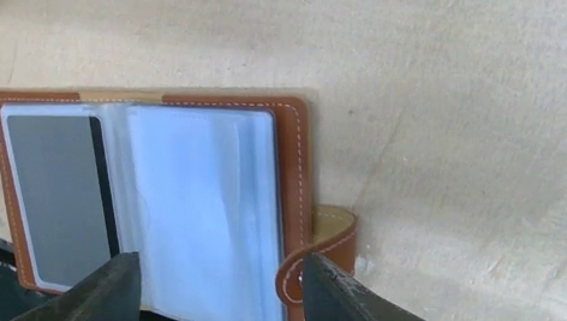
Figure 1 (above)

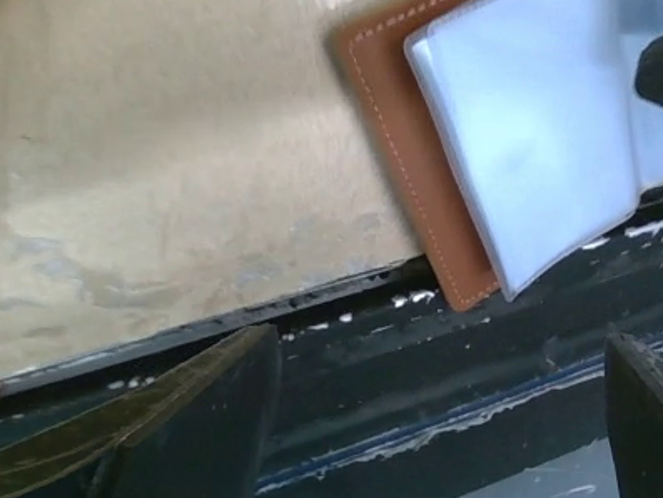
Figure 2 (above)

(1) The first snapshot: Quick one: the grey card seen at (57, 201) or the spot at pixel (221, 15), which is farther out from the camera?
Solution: The grey card seen at (57, 201).
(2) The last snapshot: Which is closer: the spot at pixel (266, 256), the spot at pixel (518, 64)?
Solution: The spot at pixel (518, 64).
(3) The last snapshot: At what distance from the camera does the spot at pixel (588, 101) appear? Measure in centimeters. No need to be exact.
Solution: 20 cm.
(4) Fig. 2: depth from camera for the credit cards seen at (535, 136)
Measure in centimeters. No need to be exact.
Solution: 20 cm.
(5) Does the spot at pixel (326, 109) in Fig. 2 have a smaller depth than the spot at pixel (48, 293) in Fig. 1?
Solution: Yes.
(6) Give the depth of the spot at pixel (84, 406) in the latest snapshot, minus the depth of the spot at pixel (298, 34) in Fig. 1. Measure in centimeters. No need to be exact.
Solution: 4 cm.
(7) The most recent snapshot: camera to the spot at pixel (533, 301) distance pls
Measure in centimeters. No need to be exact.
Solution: 25 cm.
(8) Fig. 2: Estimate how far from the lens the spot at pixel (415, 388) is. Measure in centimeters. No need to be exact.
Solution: 26 cm.
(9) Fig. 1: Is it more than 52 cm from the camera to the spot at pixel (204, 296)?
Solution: No.
